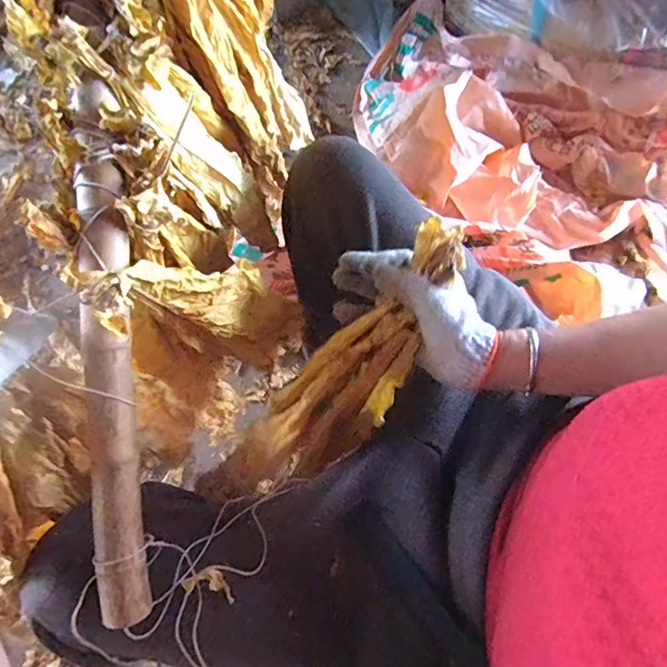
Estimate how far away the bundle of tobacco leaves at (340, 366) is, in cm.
45.7
